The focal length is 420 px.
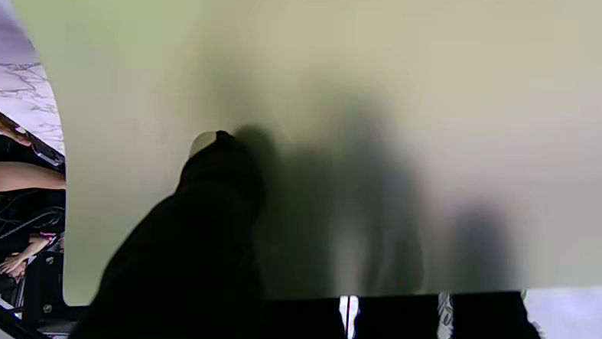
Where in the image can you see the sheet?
[401, 64]

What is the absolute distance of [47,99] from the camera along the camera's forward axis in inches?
17.95

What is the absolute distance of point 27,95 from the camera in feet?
1.479

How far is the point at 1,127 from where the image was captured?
1.001 meters

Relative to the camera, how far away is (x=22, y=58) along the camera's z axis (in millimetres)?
367
